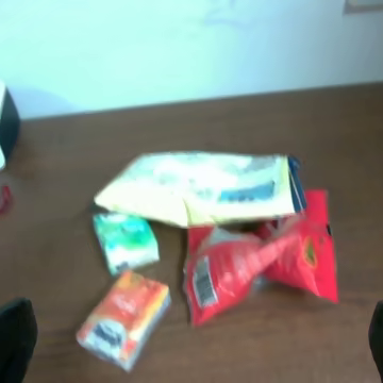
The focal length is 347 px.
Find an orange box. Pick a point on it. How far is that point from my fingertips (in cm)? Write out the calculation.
Where the fingertips would meet: pixel (200, 316), depth ≈ 9.5 cm
Orange box: pixel (124, 317), depth ≈ 29.5 cm
Forward = object depth - fingertip depth = 29.5 - 9.5 = 20.0 cm
Right of the fingertips ≈ -6.5 cm
Down from the fingertips ≈ 7.4 cm
Straight-line distance = √(forward² + right² + down²) = √(20.0² + (-6.5)² + 7.4²) = 22.3 cm
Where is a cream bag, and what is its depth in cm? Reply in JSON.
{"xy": [199, 183], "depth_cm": 38.7}
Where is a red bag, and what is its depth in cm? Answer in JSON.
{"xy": [258, 265], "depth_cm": 29.9}
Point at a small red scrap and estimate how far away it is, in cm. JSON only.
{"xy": [1, 205], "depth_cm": 44.3}
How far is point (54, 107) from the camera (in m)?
0.60
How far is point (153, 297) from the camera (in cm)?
31.0
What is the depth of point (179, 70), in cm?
59.0
